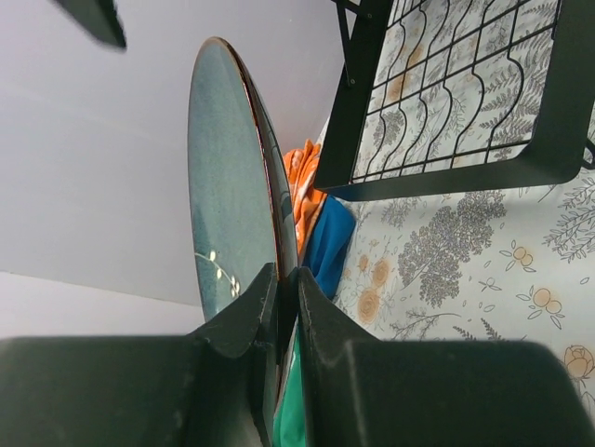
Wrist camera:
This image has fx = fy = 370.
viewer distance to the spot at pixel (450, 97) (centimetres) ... 36.1
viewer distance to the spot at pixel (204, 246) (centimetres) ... 27.9
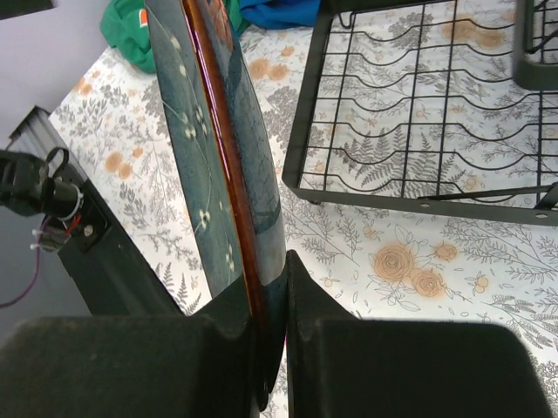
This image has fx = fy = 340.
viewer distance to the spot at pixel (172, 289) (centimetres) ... 48.4
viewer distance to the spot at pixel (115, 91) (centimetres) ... 66.8
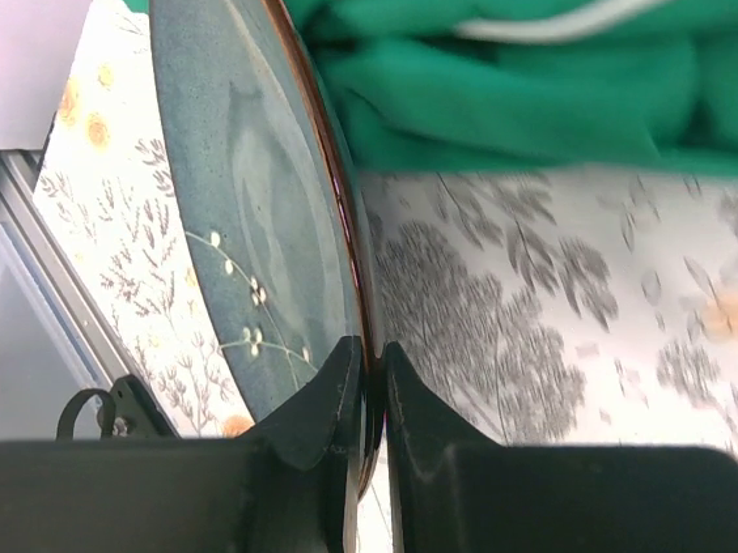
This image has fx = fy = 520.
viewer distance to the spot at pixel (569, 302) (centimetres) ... 18.5
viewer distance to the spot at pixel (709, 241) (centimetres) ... 15.7
